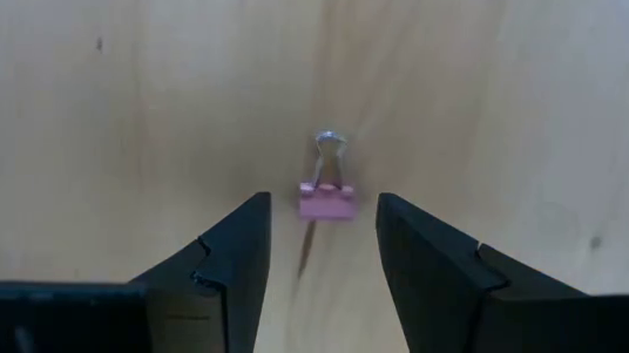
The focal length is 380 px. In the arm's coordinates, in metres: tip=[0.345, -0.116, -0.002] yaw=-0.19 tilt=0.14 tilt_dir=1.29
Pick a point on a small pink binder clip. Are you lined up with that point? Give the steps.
Small pink binder clip: pixel (326, 201)
Going straight down, the gripper lands at: (315, 206)
Offset right in the picture ≈ 0.004 m
Offset up in the picture ≈ 0.002 m
Picture right, in the arm's axes = (cos(yaw), sin(yaw)) = (cos(-0.19), sin(-0.19)) = (0.982, -0.189)
Picture up, in the arm's axes = (-sin(yaw), cos(yaw)) = (0.189, 0.982)
Move = offset right * picture right + offset up * picture up = 0.004 * (0.982, -0.189) + 0.002 * (0.189, 0.982) = (0.004, 0.001) m
New position = tip + move = (0.345, -0.116) + (0.004, 0.001) = (0.349, -0.115) m
Distance to move = sqrt(0.004^2 + 0.001^2) = 0.004 m
Lined up (within 0.02 m)? 0.004 < 0.02, so yes
